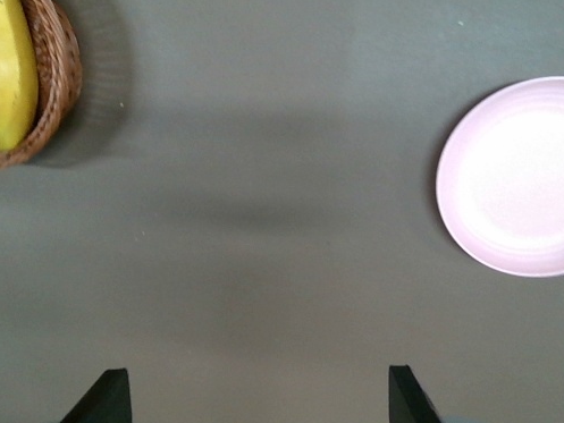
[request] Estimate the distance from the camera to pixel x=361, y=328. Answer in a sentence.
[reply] In this image, the depth of pixel x=361, y=328 is roughly 525 mm.
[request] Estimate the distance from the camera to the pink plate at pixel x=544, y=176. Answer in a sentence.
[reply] In this image, the depth of the pink plate at pixel x=544, y=176 is roughly 429 mm.
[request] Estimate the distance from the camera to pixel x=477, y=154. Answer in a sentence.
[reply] In this image, the depth of pixel x=477, y=154 is roughly 435 mm.
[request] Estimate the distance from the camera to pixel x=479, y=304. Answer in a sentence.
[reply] In this image, the depth of pixel x=479, y=304 is roughly 487 mm.
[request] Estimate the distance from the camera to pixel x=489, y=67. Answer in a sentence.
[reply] In this image, the depth of pixel x=489, y=67 is roughly 422 mm.
